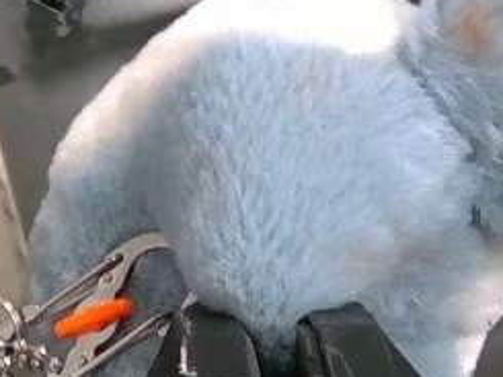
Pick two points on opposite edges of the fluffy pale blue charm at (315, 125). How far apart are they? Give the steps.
True span ~ 5.6 cm
Edge pixels: (201, 3), (499, 320)
Apparent span = sqrt((499 - 201)**2 + (320 - 3)**2) = 435 px
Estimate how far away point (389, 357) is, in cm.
8.1
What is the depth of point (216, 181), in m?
0.094
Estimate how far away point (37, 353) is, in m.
0.109
